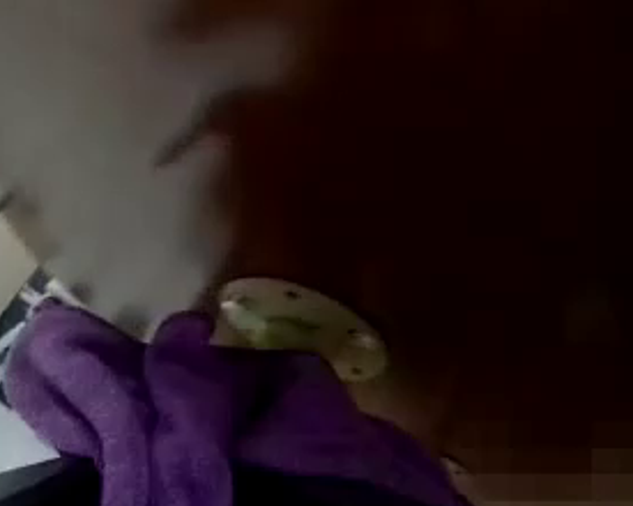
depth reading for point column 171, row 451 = 7.8 cm
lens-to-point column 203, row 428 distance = 8.4 cm
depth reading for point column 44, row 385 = 7.2 cm
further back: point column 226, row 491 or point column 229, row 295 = point column 229, row 295
